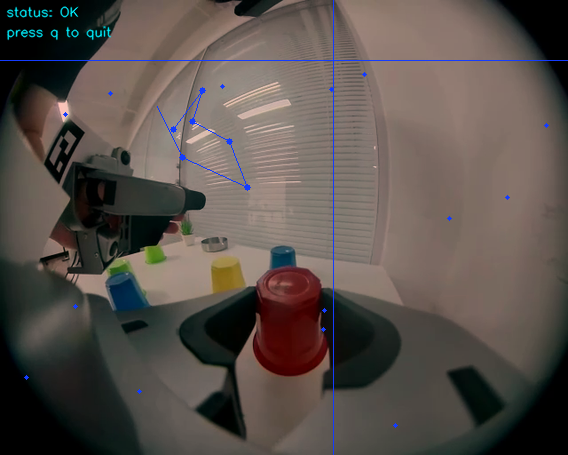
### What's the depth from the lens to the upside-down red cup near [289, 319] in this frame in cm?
7.4cm

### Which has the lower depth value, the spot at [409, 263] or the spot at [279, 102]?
the spot at [409, 263]

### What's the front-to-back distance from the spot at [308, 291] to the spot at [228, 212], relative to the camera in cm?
50.3cm

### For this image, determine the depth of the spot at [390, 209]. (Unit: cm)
33.3cm

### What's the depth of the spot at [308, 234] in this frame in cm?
46.9cm

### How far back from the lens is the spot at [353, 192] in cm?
39.4cm

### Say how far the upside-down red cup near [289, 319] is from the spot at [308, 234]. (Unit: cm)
40.4cm

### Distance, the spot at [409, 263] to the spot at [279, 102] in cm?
72.9cm

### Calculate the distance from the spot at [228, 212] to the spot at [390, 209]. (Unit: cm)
62.7cm

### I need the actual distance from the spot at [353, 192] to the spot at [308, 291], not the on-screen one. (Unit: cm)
39.3cm

